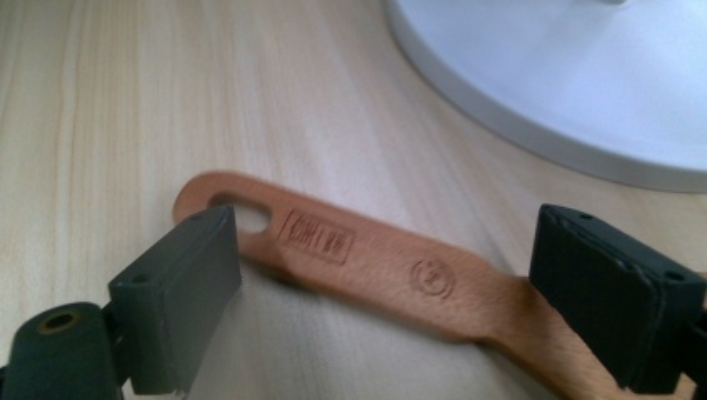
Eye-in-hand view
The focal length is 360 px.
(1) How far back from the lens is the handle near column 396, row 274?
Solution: 4 in
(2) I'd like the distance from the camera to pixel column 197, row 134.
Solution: 5 in
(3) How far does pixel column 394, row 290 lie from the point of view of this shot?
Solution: 4 in
